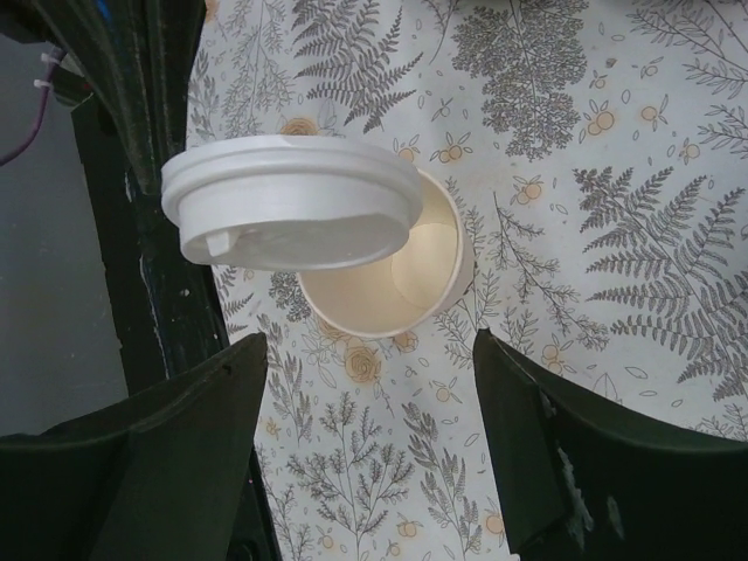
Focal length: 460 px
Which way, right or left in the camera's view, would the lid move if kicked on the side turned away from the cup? right
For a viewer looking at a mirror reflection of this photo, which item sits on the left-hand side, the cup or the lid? the cup
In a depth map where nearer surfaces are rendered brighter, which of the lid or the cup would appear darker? the cup
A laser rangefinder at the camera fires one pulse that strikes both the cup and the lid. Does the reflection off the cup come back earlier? no
